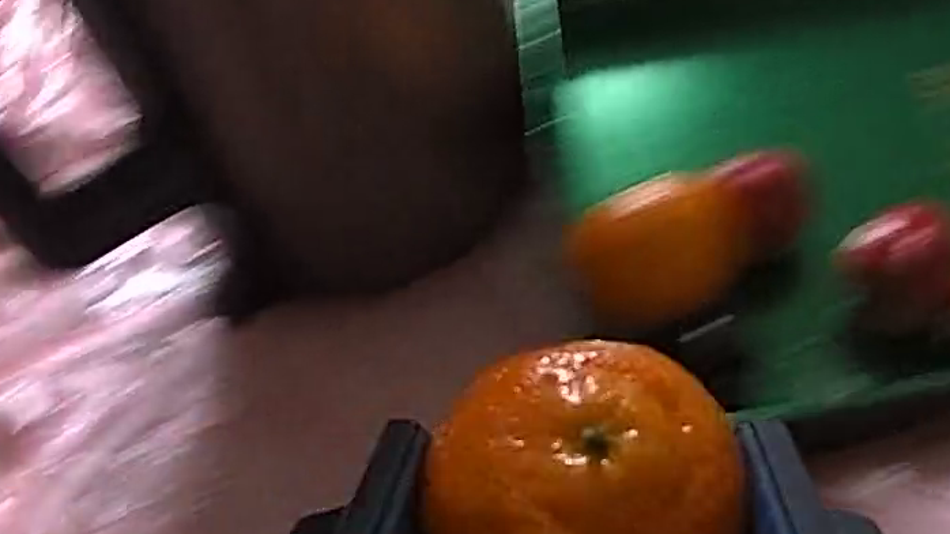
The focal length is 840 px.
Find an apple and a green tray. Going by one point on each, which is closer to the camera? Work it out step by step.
Apple: pixel (768, 185), depth ≈ 23.7 cm
Green tray: pixel (919, 44), depth ≈ 30.8 cm
Compare the depths: 23.7 < 30.8
Answer: apple
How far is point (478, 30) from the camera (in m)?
0.254
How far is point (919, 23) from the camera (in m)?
0.317
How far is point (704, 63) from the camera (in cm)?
31.5
